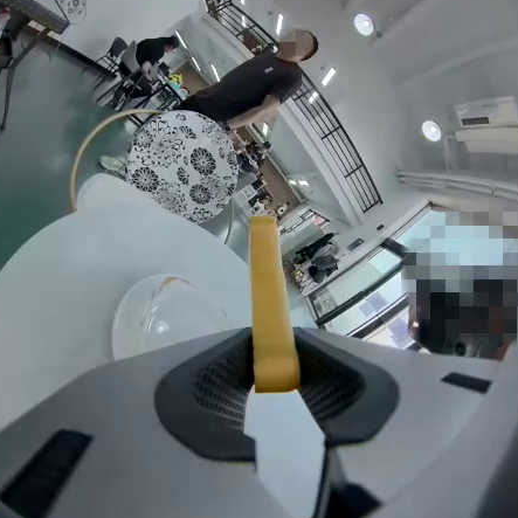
I'm wondering whether the bread slice at (x=264, y=285) is less wide than 0.05m. (Y/N)
=> Y
Give the depth of the bread slice at (x=264, y=285) relative to the camera. Report lengths in metres.
=> Looks like 0.108m.
